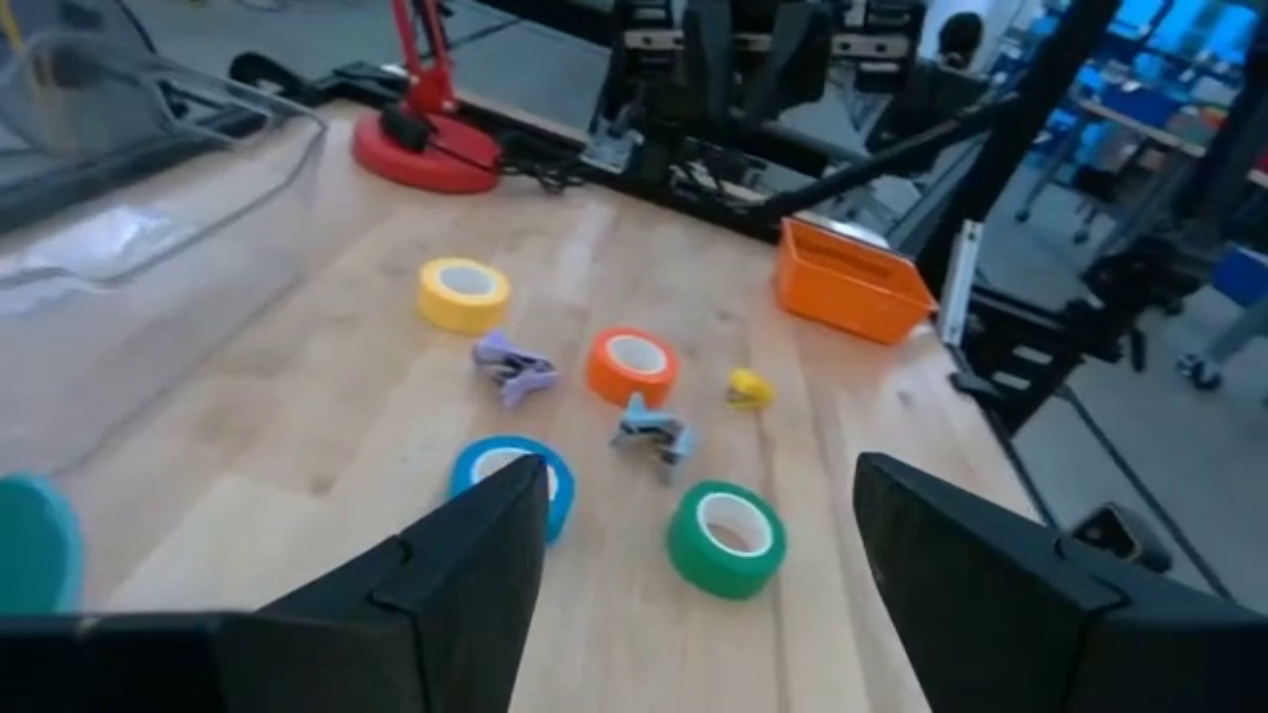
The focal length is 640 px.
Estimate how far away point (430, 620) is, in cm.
6.2
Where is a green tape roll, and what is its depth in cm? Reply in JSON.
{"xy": [728, 541], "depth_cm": 34.4}
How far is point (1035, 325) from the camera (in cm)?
79.5
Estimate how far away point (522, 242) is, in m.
0.59
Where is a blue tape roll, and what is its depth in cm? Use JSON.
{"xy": [482, 452], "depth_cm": 33.2}
